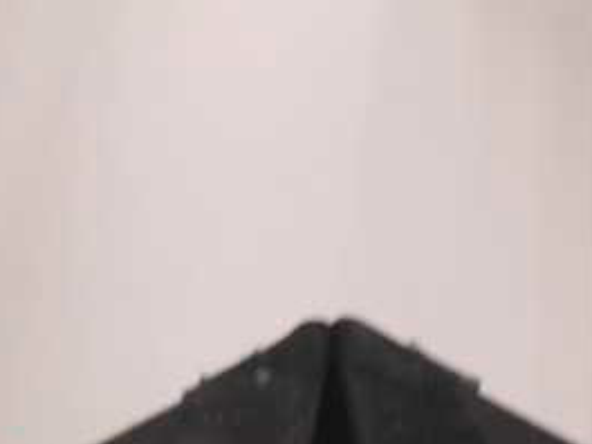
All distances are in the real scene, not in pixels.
How far would I have to move to get from the point at (404, 229) to the point at (209, 433) in a straight line?
=> approximately 31.1 centimetres
How far would I have to move to get from the point at (57, 285) to the point at (510, 279) in a straight line?
=> approximately 12.8 centimetres
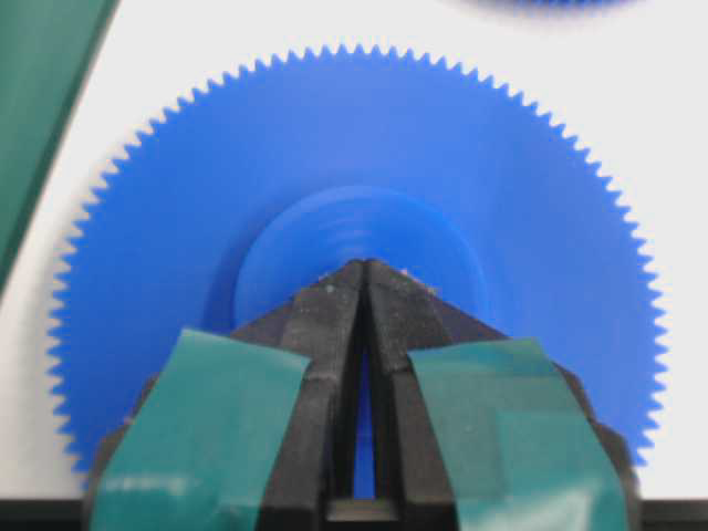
How far would I have to move to get from the point at (558, 485) to the point at (450, 448) in a straight line?
=> approximately 1.1 centimetres
How far would I have to move to get from the point at (531, 378) to the point at (141, 466) in a straight line?
=> approximately 4.5 centimetres
